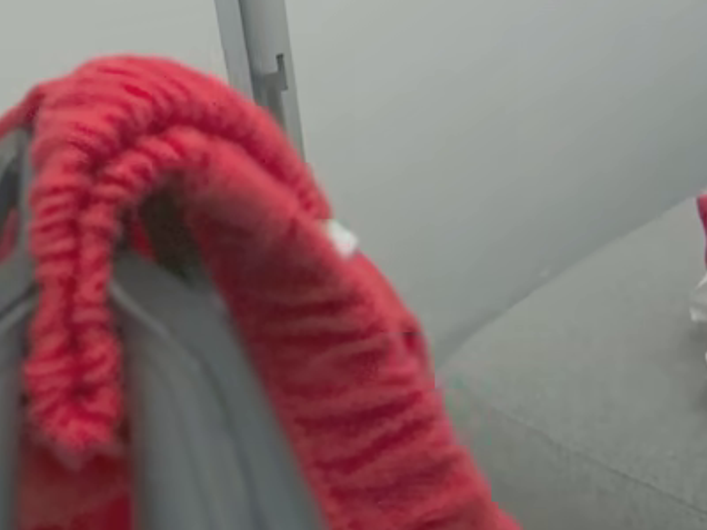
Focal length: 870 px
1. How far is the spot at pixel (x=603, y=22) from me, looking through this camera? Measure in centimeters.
108.9 centimeters.
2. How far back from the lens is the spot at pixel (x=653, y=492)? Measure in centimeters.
52.8 centimeters.
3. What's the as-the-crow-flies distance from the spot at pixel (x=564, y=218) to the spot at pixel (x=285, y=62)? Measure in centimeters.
47.3 centimeters.
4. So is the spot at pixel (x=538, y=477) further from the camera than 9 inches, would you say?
Yes.
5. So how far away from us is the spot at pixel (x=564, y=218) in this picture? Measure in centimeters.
113.7 centimeters.
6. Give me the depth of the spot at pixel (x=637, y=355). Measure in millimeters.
595 millimeters.
